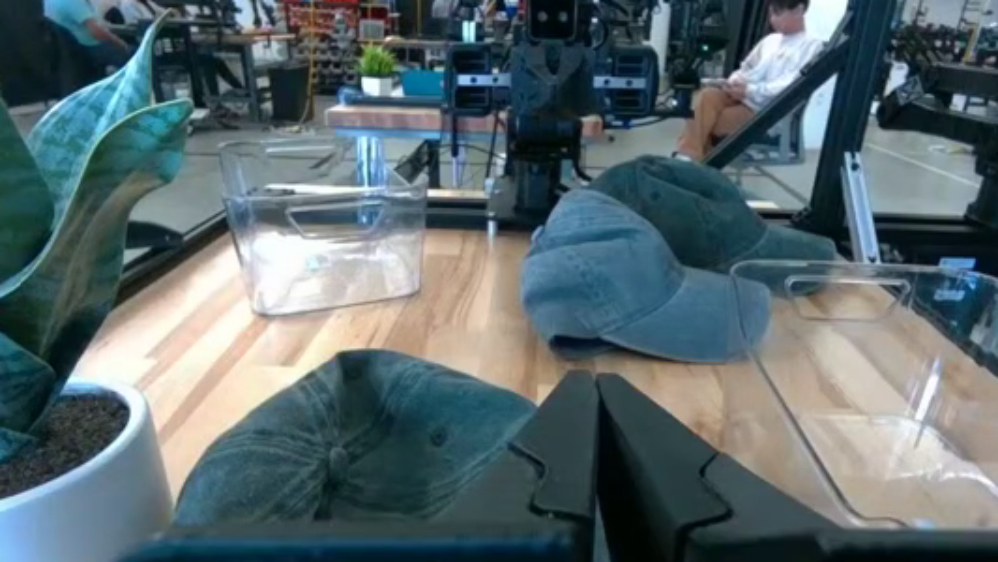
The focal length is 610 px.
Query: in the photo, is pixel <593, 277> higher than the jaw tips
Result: yes
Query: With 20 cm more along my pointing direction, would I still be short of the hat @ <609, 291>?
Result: yes
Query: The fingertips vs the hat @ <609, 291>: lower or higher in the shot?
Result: lower
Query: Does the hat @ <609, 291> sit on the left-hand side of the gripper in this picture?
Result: no
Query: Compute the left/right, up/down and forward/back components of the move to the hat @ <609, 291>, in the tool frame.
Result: 3.6 cm right, 10.4 cm down and 36.1 cm forward
